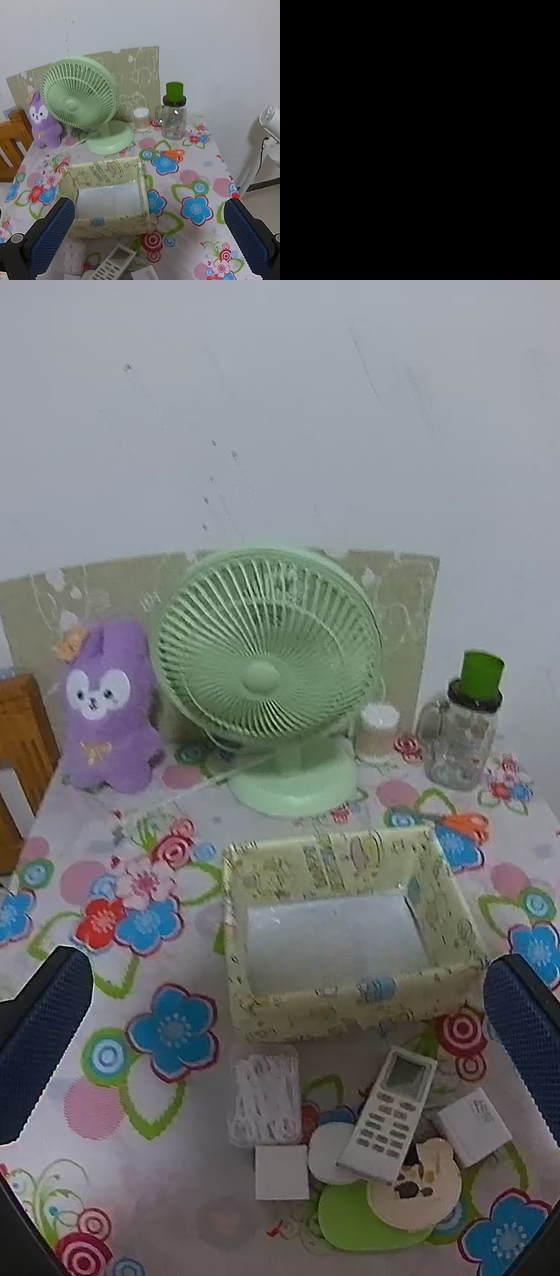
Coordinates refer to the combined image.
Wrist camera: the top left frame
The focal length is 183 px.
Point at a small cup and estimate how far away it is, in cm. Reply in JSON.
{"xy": [141, 120], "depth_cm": 62.3}
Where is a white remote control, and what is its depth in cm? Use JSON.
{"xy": [112, 269], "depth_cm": 28.9}
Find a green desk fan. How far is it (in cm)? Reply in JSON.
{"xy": [82, 99], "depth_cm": 39.7}
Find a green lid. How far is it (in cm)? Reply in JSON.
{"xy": [174, 92], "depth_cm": 50.1}
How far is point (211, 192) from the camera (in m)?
0.445
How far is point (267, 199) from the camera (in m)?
1.151
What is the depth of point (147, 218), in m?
0.325
